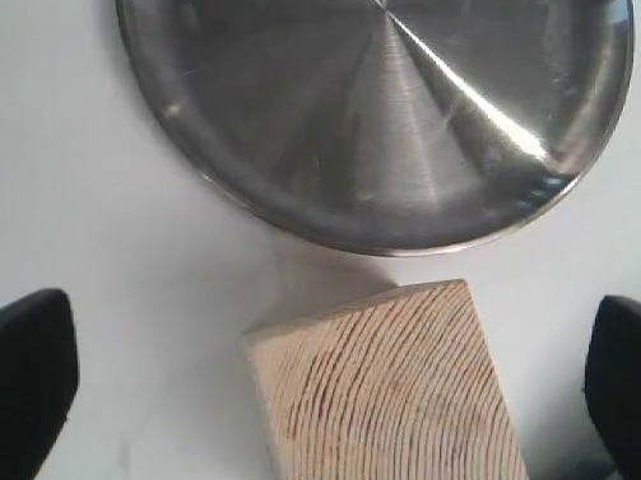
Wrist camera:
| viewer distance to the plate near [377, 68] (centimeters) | 31.4 |
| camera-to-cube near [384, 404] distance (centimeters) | 21.4 |
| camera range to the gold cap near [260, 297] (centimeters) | Not visible. |
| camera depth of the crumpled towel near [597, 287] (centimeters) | No crumpled towel in this image. |
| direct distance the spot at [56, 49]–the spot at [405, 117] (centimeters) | 16.9 |
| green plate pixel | Not visible. |
